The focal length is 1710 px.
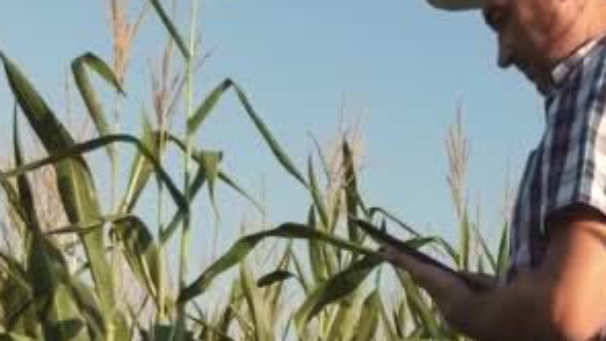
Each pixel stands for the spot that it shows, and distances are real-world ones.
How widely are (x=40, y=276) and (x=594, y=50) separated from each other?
3.05 ft

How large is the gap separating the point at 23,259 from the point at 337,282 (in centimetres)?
90

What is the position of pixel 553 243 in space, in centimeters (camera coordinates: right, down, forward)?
(30, 9, 208)

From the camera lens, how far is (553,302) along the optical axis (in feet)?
6.67

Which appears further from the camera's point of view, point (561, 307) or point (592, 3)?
point (592, 3)

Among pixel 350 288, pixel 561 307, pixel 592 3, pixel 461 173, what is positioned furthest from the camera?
pixel 461 173

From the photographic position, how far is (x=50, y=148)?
272cm

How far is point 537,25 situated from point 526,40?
25 millimetres

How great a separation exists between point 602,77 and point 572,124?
0.07m

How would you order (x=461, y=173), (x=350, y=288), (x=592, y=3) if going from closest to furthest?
(x=592, y=3) → (x=350, y=288) → (x=461, y=173)

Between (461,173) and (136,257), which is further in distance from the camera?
(461,173)

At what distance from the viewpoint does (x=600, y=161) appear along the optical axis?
2.11 meters

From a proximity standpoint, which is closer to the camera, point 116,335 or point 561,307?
point 561,307

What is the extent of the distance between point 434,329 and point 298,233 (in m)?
1.26

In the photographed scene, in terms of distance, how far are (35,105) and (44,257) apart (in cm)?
24

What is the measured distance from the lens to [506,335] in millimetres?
2126

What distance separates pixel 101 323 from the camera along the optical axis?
2.68m

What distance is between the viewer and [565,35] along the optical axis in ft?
7.75

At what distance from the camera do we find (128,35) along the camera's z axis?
290cm

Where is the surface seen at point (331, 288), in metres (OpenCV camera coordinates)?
(0.05, 0.22, 3.13)

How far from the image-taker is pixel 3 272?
13.5 ft

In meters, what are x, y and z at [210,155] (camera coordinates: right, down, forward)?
(-0.15, -0.02, 2.74)

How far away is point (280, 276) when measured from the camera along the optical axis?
10.0 ft
